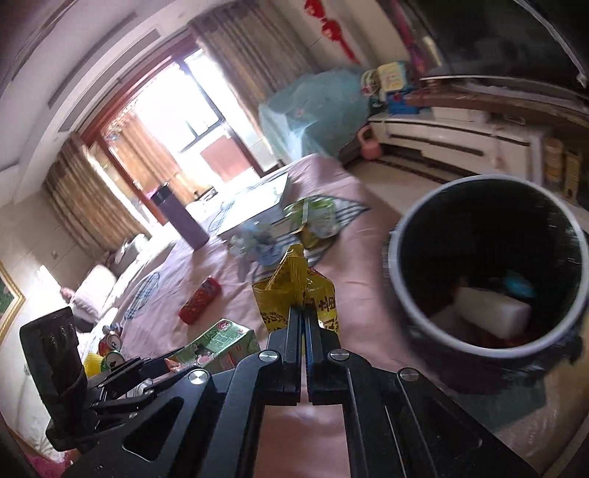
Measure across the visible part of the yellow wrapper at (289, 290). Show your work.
Physical size ≈ 4.8 cm
Opposite edges: (254, 295), (333, 286)
Size in pixels = √((333 - 254)² + (295 - 286)²) = 80 px
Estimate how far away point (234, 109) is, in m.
2.080
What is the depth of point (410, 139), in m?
1.108
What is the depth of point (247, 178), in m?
3.080
